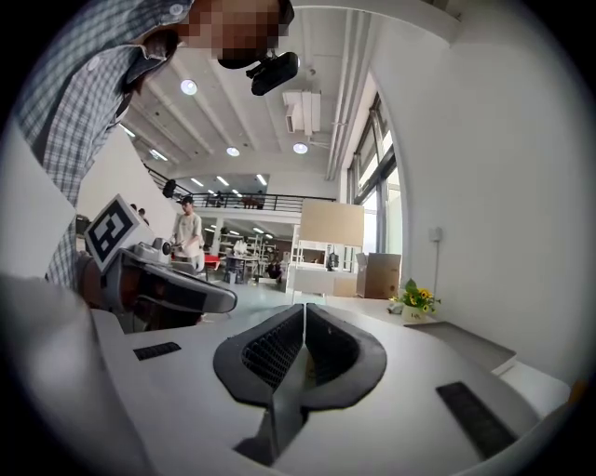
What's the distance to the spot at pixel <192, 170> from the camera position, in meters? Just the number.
5.23
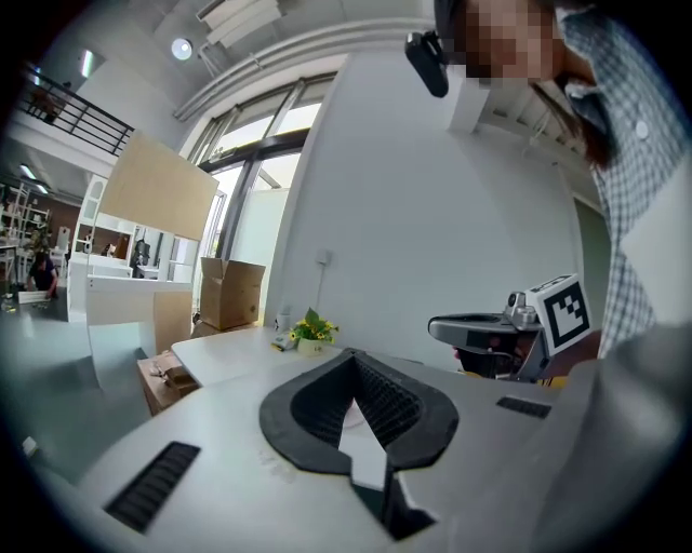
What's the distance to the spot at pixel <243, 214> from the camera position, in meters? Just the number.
1.63
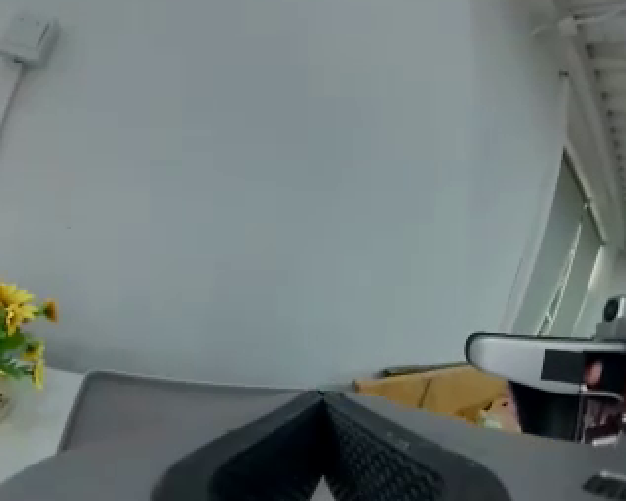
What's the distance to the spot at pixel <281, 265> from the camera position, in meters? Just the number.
0.67
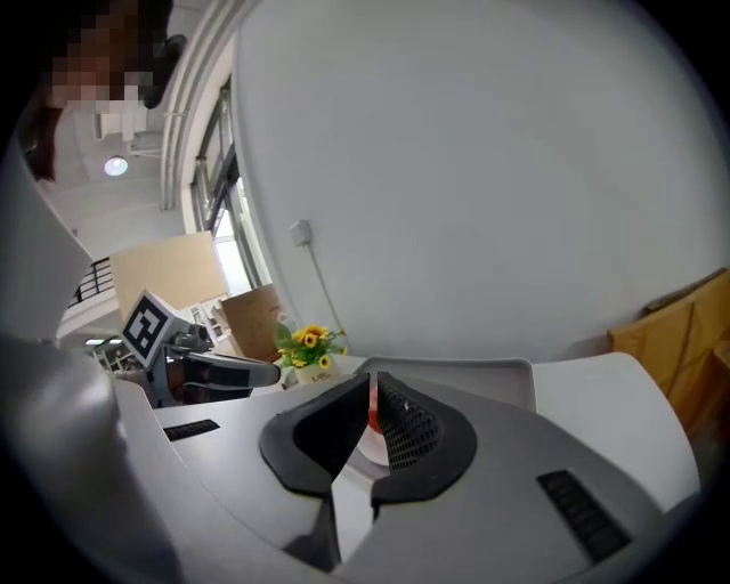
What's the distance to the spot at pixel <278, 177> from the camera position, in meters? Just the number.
0.65
